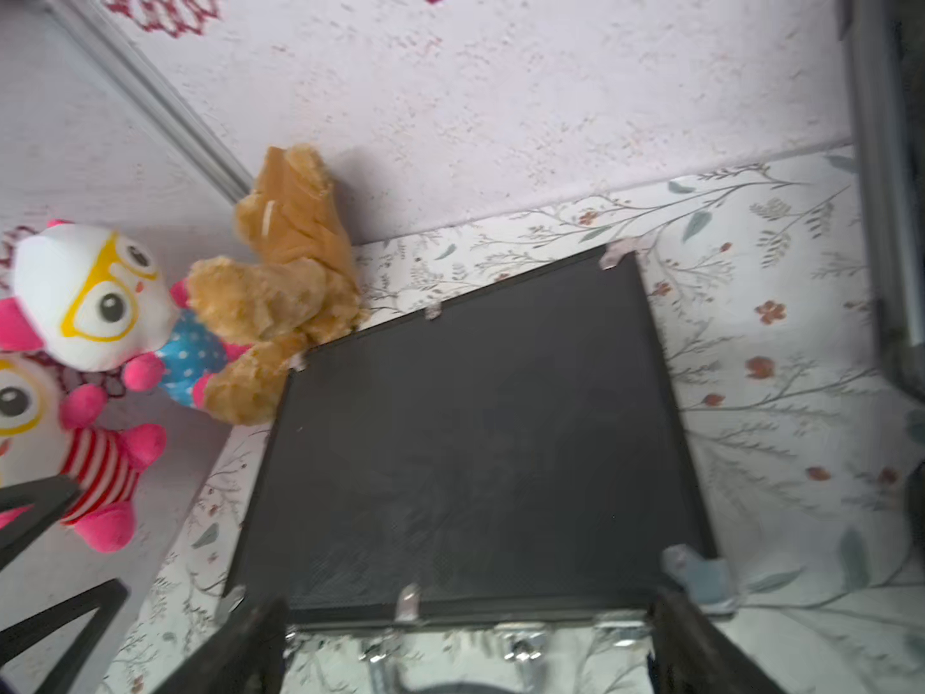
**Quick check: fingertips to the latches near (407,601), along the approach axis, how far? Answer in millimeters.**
88 mm

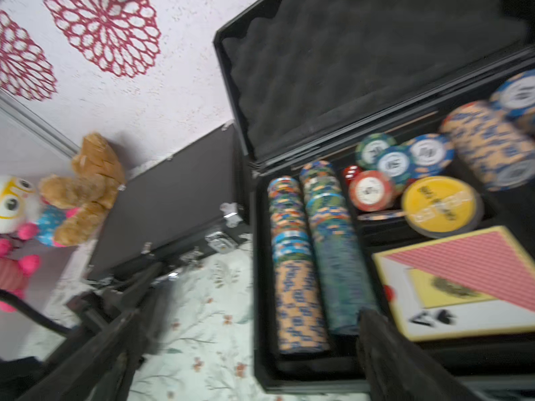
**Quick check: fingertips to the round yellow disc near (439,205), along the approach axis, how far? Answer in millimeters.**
108 mm

